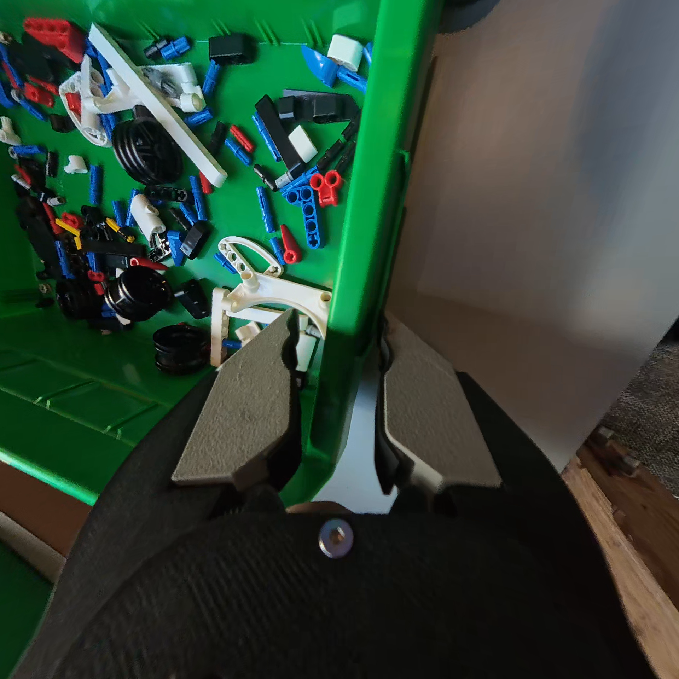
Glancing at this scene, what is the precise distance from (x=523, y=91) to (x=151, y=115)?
0.604 ft

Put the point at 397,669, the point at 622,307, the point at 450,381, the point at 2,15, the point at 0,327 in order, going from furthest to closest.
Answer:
1. the point at 0,327
2. the point at 2,15
3. the point at 622,307
4. the point at 450,381
5. the point at 397,669

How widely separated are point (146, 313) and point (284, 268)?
9.4 cm

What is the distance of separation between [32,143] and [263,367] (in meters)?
0.257

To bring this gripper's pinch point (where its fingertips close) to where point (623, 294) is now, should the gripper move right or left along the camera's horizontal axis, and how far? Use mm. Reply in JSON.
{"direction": "right", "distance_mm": 129}

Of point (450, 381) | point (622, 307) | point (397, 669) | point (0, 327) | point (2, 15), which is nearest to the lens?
point (397, 669)

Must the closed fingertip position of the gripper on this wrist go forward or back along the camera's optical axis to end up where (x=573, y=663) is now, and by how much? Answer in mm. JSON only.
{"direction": "back", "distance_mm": 115}

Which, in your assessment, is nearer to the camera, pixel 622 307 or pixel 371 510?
pixel 622 307

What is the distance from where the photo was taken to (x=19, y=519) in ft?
0.645

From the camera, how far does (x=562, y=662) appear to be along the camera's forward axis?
38mm

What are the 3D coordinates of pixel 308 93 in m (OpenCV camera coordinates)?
(-0.015, -0.117, 0.135)

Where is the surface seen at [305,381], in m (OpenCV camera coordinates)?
(-0.021, 0.026, 0.177)

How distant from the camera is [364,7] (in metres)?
0.107

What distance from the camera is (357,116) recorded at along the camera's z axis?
0.440 feet

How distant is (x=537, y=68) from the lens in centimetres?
11.7

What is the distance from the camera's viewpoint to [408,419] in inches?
3.03

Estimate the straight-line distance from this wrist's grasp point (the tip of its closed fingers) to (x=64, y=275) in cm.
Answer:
21.7

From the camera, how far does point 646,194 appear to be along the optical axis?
4.64 inches

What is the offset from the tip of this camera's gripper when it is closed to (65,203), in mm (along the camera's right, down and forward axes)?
(-194, -81, 50)

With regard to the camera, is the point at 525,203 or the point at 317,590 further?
the point at 525,203

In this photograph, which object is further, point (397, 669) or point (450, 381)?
point (450, 381)

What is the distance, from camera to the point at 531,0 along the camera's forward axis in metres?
0.112

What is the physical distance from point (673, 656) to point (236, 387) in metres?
0.652

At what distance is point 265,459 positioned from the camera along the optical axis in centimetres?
6.7

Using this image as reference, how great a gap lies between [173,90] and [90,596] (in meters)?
0.213

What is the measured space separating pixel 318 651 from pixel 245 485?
33 mm

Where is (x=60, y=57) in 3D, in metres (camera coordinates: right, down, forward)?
(-0.161, -0.162, 0.164)
